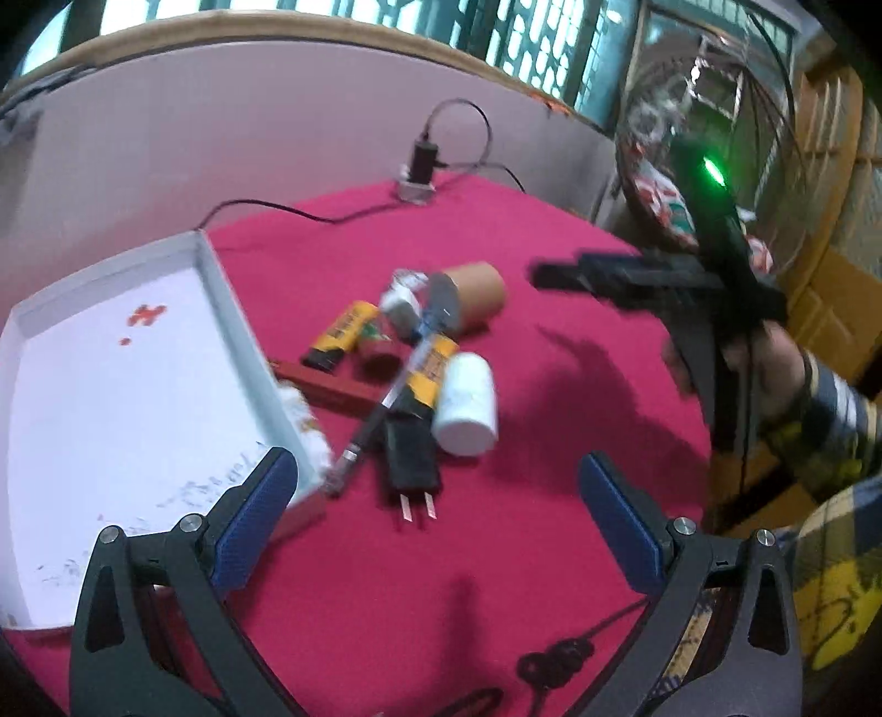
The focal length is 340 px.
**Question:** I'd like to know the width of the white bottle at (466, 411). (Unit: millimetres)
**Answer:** 36 mm

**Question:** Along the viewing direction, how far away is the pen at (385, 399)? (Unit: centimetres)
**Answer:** 21.1 cm

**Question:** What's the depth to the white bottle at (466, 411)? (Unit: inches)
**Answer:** 7.5 in

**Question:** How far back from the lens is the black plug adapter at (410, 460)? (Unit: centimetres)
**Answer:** 18.0 cm

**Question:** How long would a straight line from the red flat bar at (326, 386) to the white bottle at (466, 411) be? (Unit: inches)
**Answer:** 3.6 in

